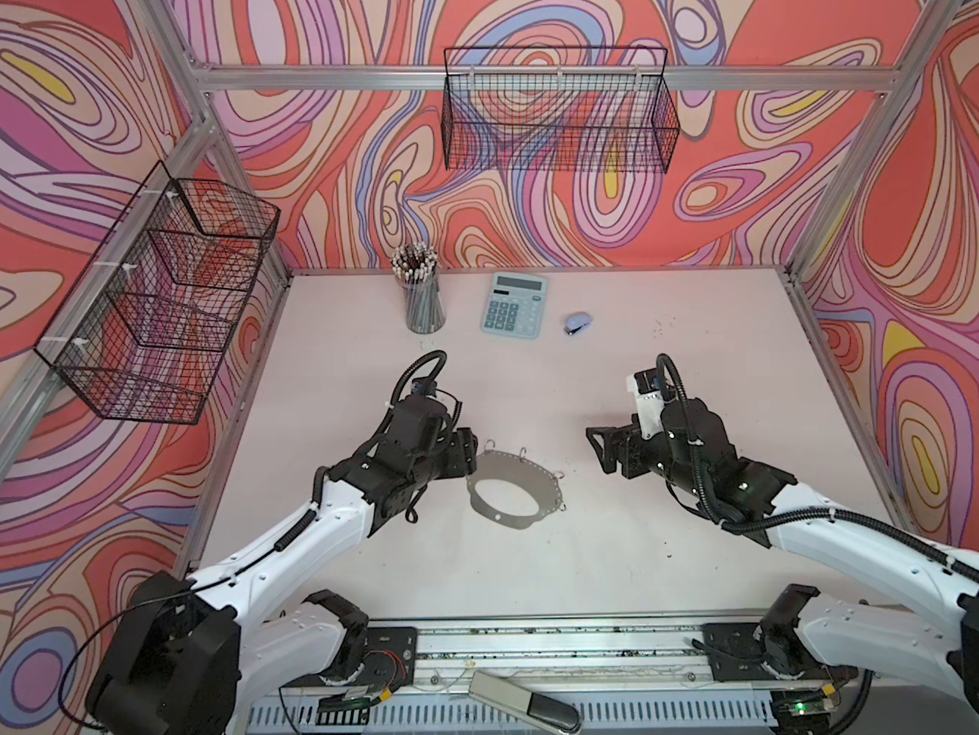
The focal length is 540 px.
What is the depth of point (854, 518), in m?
0.531
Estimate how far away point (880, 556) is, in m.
0.492
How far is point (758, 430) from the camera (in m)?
0.995
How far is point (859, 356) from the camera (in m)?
1.067
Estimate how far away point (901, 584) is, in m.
0.476
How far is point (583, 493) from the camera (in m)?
0.910
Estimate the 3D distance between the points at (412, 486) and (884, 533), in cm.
48.9
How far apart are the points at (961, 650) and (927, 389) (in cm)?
56.1
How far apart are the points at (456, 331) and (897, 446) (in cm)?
85.1
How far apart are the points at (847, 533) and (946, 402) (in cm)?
48.7
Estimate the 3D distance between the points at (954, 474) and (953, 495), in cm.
3.5
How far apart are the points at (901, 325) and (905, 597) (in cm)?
61.8
